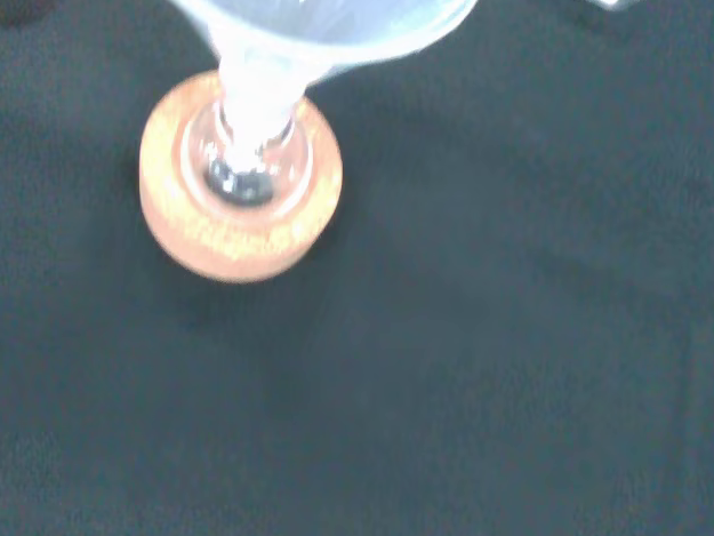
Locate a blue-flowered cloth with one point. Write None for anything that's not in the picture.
None
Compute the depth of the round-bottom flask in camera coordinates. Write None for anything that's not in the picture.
257 mm
